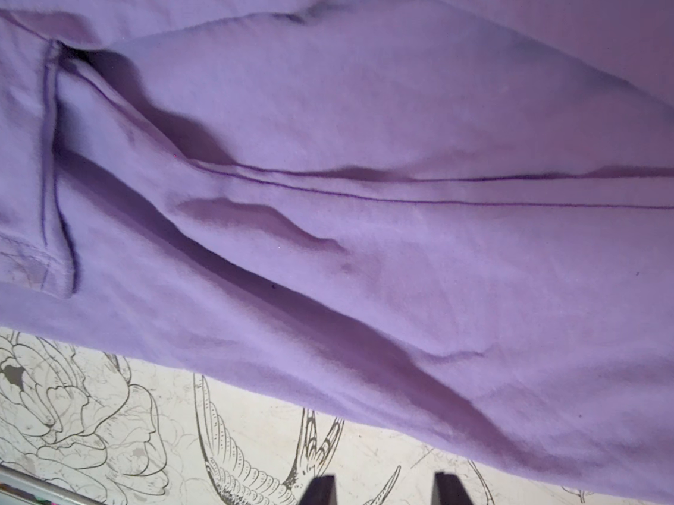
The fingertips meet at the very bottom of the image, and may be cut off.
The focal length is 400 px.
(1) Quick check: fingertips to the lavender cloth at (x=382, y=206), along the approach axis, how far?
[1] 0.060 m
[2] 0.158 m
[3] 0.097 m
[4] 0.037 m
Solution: [3] 0.097 m
